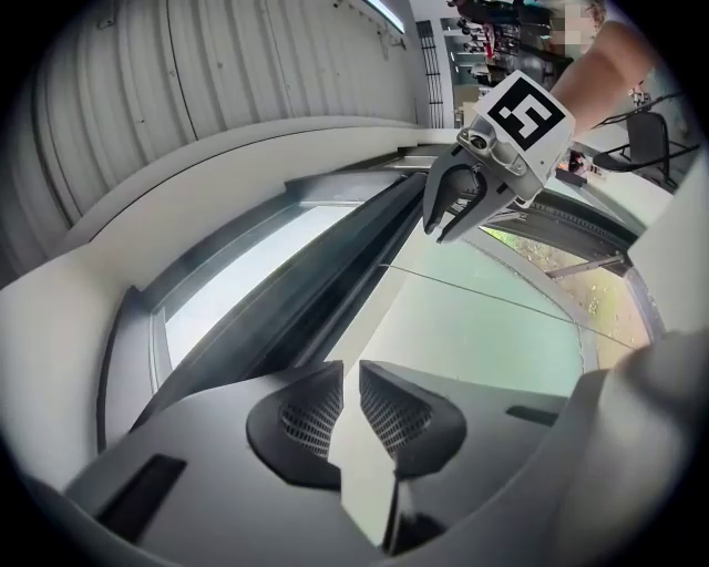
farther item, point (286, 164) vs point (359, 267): point (286, 164)
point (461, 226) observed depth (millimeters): 168
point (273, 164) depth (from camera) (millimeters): 712
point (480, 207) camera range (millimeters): 148
